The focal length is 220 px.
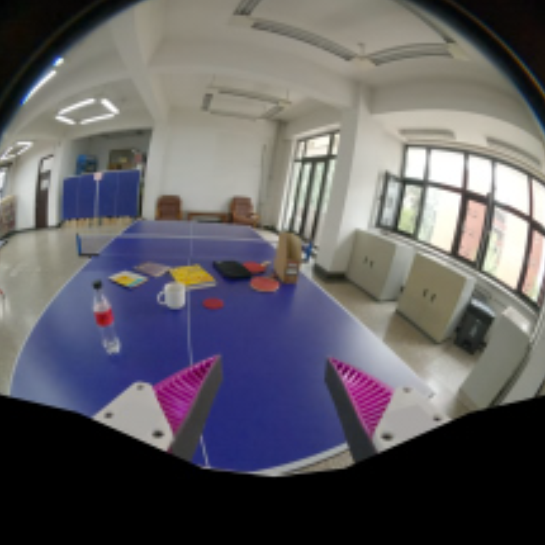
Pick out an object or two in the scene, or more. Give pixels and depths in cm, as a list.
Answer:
- bottle (105, 320): 47.9 cm
- white cup (173, 292): 81.1 cm
- small red disc (214, 305): 93.4 cm
- yellow sheet (191, 275): 115.5 cm
- blue table (244, 373): 60.1 cm

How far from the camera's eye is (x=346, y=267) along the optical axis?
151.97 inches

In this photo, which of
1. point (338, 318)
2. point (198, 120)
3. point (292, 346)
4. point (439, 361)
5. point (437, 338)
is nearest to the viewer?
point (292, 346)

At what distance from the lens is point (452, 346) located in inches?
82.30

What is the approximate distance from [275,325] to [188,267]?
0.678m

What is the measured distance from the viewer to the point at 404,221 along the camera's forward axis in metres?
3.796

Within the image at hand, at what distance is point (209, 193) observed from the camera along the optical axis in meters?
6.370

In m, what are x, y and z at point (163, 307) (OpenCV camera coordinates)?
(-0.458, 0.147, 0.844)

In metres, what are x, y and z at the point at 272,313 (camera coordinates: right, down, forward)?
(0.000, 0.176, 0.957)

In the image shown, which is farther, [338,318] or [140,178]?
[140,178]

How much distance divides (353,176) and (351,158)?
0.993 ft

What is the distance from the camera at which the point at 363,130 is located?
284.7 centimetres

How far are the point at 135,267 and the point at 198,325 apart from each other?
694 millimetres

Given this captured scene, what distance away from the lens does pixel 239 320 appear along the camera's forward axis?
2.840ft

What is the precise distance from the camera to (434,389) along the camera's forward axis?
142.7 cm

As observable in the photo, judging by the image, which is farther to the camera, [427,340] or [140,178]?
[140,178]

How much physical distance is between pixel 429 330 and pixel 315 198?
4.009m

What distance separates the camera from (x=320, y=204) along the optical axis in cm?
492.9
